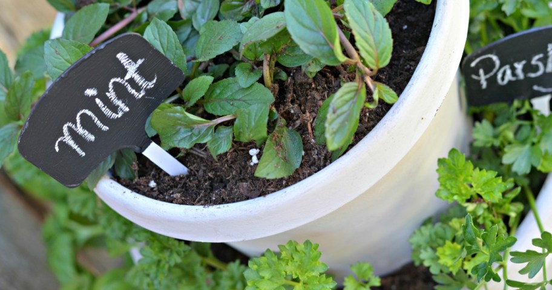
With the black chalkboard plant marker at column 101, row 111 set to zero depth, the reddish plant stem at column 117, row 27 sits at 3.2 inches.
From the lens, the white plastic stake at column 164, row 160 is about 17.8 inches away.
Measured point to point, the black chalkboard plant marker at column 101, row 111 and the white plastic stake at column 164, row 160 are 1.8 inches apart.
Relative to the camera, the green stem at column 537, row 218 sits at a depth of 18.7 inches.
